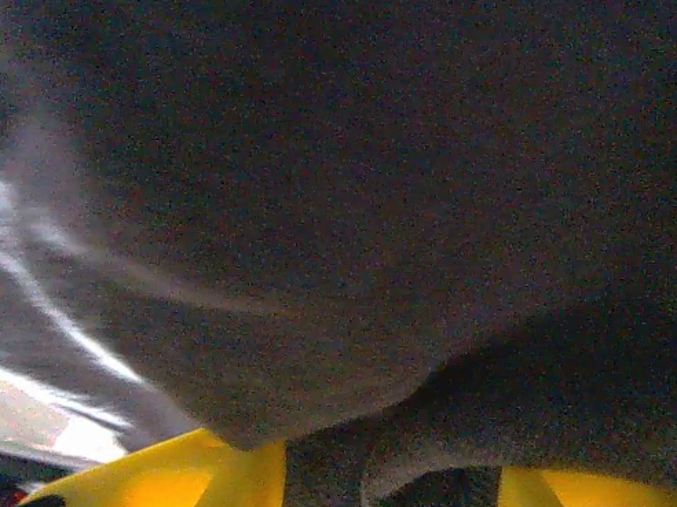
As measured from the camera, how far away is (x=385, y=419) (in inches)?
3.51

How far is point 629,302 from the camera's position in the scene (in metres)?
0.069

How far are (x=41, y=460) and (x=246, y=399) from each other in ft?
0.920

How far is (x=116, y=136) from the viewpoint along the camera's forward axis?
2.65 inches

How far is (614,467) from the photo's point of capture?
0.066m

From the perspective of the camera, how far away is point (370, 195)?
66 millimetres

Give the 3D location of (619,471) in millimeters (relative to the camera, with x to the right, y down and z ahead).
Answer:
(35, 27, 66)

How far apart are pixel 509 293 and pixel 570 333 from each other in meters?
0.010

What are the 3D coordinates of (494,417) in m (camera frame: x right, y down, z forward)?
(0.021, 0.022, 0.072)

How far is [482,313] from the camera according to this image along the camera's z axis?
7.5 centimetres

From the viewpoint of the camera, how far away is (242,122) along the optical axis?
0.208 feet

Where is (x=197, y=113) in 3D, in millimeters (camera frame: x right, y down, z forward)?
(-17, -17, 64)

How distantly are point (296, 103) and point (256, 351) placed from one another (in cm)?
4.1

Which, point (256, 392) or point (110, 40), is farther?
point (256, 392)

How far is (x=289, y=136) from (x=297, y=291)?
23 mm

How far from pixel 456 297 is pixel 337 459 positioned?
4.0cm

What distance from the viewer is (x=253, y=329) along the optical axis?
82 millimetres

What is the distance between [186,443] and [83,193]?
3.8 cm

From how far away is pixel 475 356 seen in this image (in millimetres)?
78
